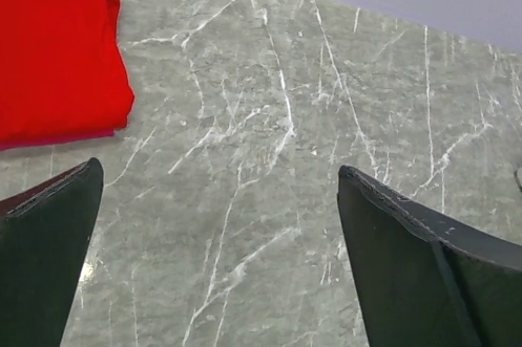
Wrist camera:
Operator: How much lateral travel brings the tool tip in line with the cloth at <11, 61>? Roughly is fine.
Robot: Left by 21 centimetres
Operator: How far does the hand have to reach forward to get level with the cloth at <11, 61>? Roughly is fine.
Robot: About 21 centimetres
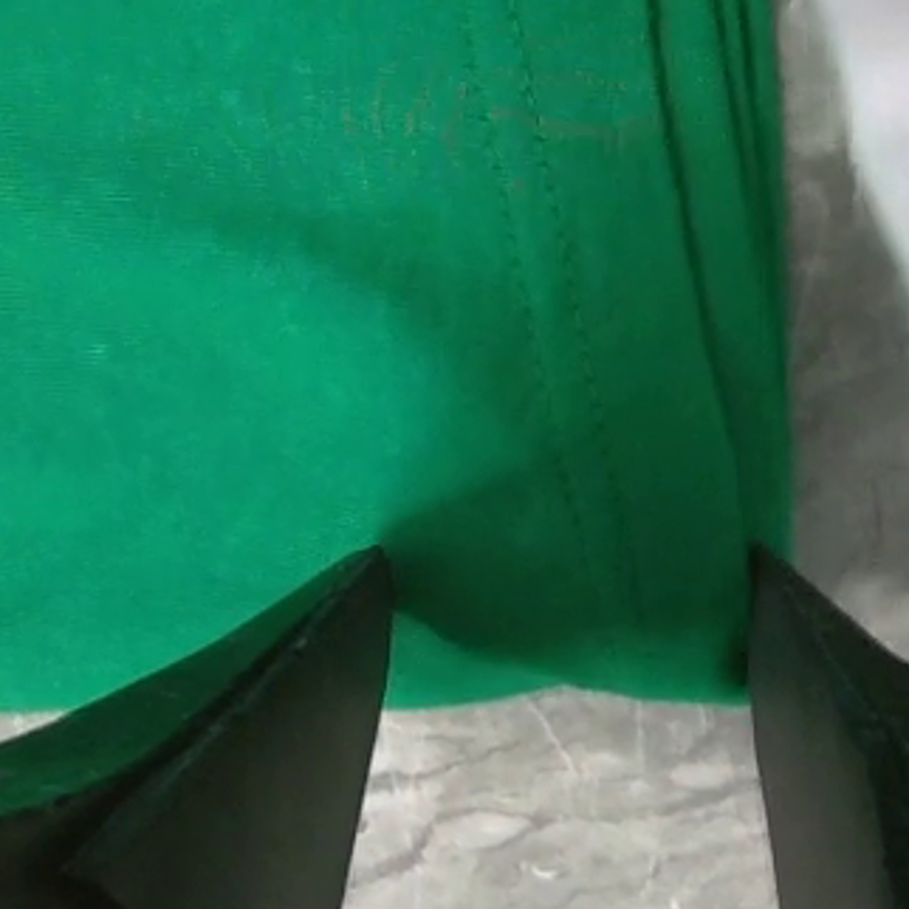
Operator: How much lateral travel brings the tool tip in line with the green cloth at <227, 179>? Roughly is fine.
Robot: Left by 4 centimetres
Operator: How far does the hand have to reach forward to get level with the green cloth at <227, 179>? Roughly is fine.
Robot: About 3 centimetres
